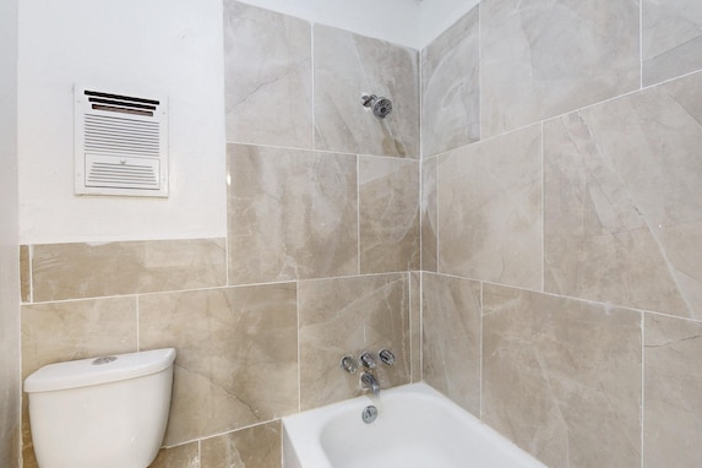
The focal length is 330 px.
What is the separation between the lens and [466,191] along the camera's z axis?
135cm

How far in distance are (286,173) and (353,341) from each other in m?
0.80

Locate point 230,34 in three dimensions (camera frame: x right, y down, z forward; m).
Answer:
(-0.46, -0.77, 1.27)

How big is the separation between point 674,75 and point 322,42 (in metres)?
1.20

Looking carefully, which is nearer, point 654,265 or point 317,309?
point 654,265

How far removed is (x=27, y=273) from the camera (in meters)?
1.06

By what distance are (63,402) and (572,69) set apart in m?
1.78

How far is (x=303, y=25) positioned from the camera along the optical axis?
1.38 meters

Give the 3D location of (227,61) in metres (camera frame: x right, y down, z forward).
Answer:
(-0.47, -0.66, 1.27)

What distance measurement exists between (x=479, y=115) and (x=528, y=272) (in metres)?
0.63

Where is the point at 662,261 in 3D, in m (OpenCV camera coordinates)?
(0.75, 0.07, 0.76)

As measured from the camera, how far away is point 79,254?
43.8 inches

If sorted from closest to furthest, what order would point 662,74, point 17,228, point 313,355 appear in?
point 662,74 < point 17,228 < point 313,355

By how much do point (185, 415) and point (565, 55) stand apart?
1.76 m

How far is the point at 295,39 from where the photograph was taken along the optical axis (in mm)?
1371

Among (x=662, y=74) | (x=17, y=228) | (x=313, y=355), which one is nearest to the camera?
(x=662, y=74)

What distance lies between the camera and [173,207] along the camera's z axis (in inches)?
47.9

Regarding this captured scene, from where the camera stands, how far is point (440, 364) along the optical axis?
1.53 m

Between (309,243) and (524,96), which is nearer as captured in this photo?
(524,96)

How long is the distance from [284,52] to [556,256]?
127 cm

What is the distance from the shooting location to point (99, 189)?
44.2 inches

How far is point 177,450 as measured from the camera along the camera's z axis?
1.22m
